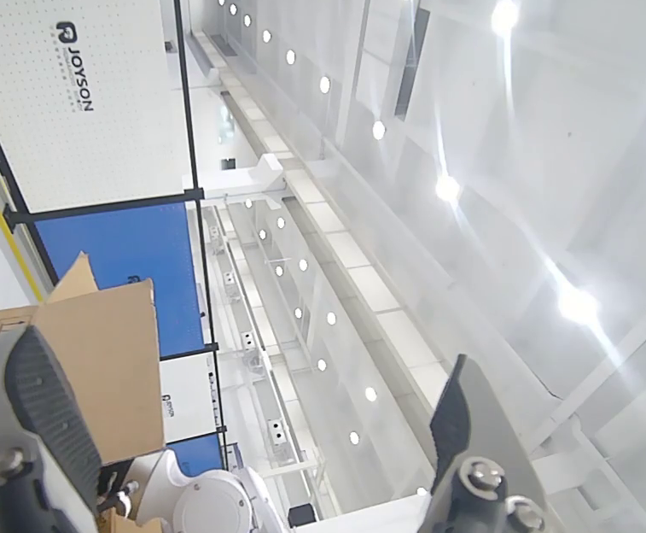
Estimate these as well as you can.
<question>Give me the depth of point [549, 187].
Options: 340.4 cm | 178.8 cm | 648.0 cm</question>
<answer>340.4 cm</answer>
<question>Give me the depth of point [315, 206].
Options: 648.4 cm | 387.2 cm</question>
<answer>648.4 cm</answer>
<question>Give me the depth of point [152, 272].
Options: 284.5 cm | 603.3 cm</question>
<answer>284.5 cm</answer>
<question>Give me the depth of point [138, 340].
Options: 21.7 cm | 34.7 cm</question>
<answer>34.7 cm</answer>
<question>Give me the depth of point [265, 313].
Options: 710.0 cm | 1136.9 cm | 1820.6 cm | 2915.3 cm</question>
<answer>710.0 cm</answer>
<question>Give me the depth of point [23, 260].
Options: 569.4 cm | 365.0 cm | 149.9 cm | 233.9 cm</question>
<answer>233.9 cm</answer>
